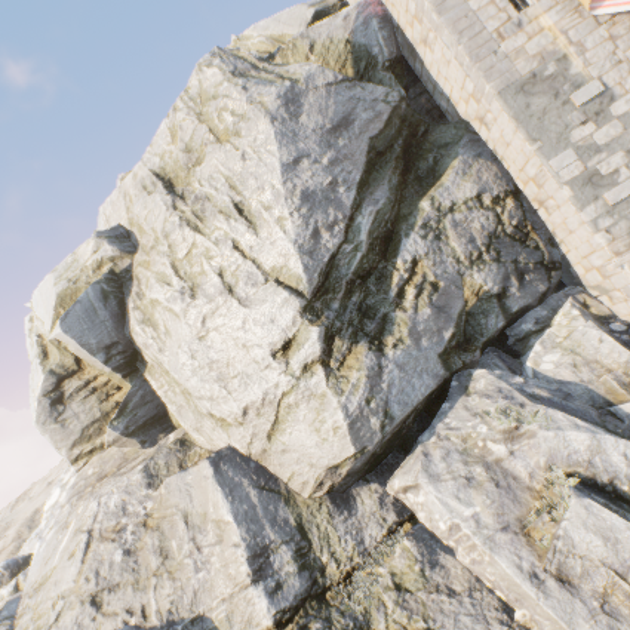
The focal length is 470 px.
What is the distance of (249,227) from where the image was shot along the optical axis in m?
13.9

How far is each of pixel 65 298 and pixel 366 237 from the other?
11946mm

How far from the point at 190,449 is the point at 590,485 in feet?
37.1

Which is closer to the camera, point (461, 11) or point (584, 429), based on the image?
point (584, 429)

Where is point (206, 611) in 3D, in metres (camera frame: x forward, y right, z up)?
(10.94, -2.72, -7.43)

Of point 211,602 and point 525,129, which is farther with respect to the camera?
point 525,129

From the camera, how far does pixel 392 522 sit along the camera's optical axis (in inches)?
464

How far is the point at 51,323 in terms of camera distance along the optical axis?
17.9 m

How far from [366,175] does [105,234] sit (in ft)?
34.0

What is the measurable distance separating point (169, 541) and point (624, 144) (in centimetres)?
1604

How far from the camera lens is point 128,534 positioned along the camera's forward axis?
13.5 m

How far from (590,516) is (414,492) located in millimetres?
3688

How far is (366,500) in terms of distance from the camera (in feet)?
40.6

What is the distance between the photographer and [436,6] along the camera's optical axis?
14.3m

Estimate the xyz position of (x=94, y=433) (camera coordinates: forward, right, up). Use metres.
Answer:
(18.27, -9.10, -4.89)

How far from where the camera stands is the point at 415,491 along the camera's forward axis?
11653mm

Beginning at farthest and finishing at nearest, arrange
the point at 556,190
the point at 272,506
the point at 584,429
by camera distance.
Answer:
1. the point at 556,190
2. the point at 272,506
3. the point at 584,429

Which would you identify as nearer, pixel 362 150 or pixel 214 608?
pixel 214 608

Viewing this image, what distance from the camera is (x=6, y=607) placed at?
47.1 feet

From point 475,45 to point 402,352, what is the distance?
8.50 metres

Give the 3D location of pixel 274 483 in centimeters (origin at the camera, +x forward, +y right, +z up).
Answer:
(1315, -119, -490)

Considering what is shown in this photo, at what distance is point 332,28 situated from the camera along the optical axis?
17.0 meters

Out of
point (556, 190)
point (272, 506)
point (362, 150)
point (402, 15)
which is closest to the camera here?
point (272, 506)
